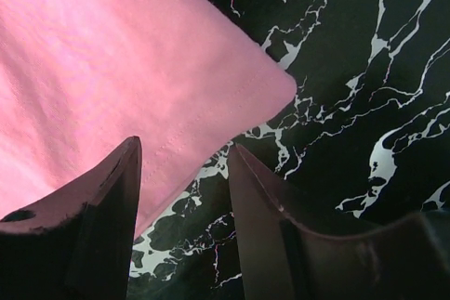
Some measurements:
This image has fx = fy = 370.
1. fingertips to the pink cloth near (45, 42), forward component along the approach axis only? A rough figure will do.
Approximately 4 cm.
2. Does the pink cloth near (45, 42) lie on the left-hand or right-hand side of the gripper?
Left.
